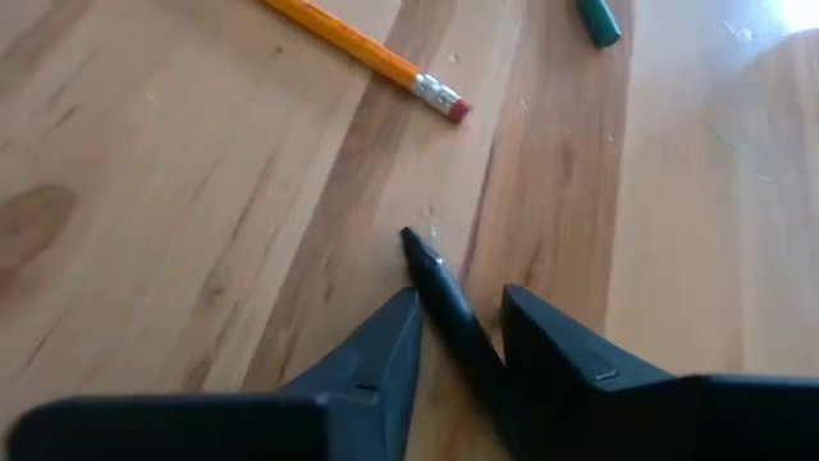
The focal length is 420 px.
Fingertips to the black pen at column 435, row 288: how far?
2.2 centimeters.

